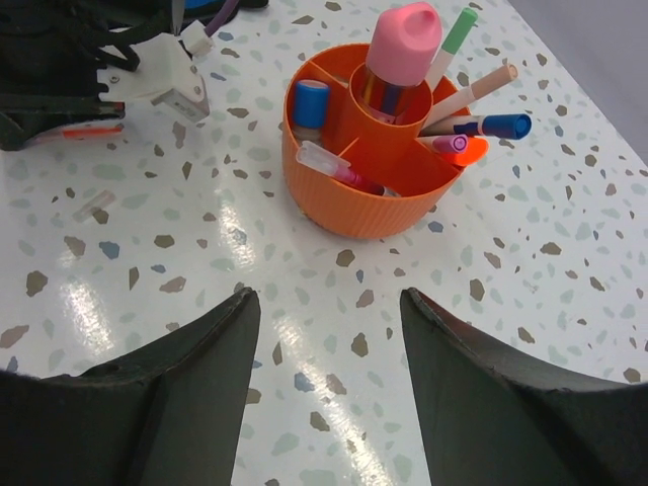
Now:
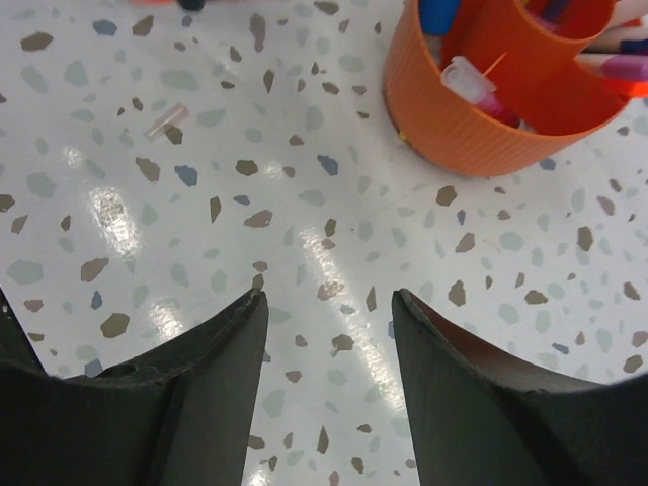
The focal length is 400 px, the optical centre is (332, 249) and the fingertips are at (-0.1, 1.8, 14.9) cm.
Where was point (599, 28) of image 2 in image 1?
[424, 117]
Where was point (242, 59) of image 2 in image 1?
[164, 154]
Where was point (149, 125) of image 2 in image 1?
[78, 209]
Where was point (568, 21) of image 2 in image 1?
[403, 113]
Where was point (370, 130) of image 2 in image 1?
[274, 206]
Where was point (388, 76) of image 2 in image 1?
[281, 161]
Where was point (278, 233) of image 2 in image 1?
[191, 296]
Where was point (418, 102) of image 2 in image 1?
[298, 179]
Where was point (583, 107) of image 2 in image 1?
[432, 175]
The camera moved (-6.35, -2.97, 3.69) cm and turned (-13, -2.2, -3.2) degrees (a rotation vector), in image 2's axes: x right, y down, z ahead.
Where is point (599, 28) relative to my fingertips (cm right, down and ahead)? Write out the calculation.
In image 1: (424, 117)
Lens distortion: small
Corrected for the turn = (424, 117) rotated by (13, 2.2, 3.2) degrees = (462, 11)
Disparity in x = 462 − 599 = -137 px
Pixels from centre = 462 − 332 = 130 px
Depth = (focal length × move right − pixels from centre × move ahead) / disparity = (400 × (-6.35) − 130 × 3.69) / (-137) = (-2540 − 479.7) / (-137) = -3019.7 / (-137) = 22.0 cm
Right of the camera ≈ 15.0 cm
Down from the camera ≈ -12.3 cm
Offset = (right, down, depth) − fingertips = (15.0, -12.3, 22.0) − (-0.1, 1.8, 14.9) = (15.1, -14.1, 7.1) cm
Between the fingers? no
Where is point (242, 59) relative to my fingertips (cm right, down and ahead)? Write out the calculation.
In image 1: (164, 154)
Lens distortion: small
Corrected for the turn = (164, 154) rotated by (13, 2.2, 3.2) degrees = (177, 43)
Disparity in x = 177 − 242 = -65 px
Pixels from centre = 177 − 332 = -155 px
Depth = (focal length × move right − pixels from centre × move ahead) / disparity = (400 × (-6.35) − (-155) × 3.69) / (-65) = (-2540 − (-571.95)) / (-65) = -1968.05 / (-65) = 30.3 cm
Right of the camera = (x − centre x) × depth / focal length = (242 − 332) × 30.3 / 400 = -6.8 cm
Down from the camera = (y − centre y) × depth / focal length = (59 − 249) × 30.3 / 400 = -14.4 cm
Offset = (right, down, depth) − fingertips = (-6.8, -14.4, 30.3) − (-0.1, 1.8, 14.9) = (-6.7, -16.2, 15.4) cm
Between the fingers? no
